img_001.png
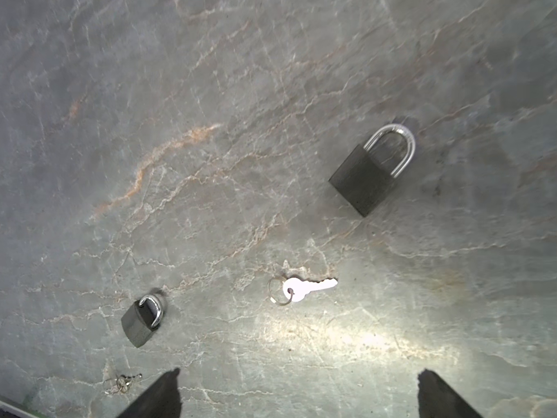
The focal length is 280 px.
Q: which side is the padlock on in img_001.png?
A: Right
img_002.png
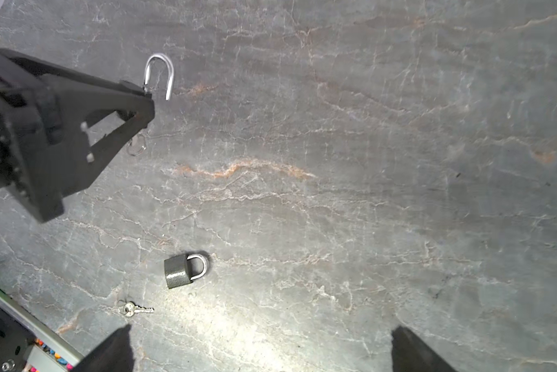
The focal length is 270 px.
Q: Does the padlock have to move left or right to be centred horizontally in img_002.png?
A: Right
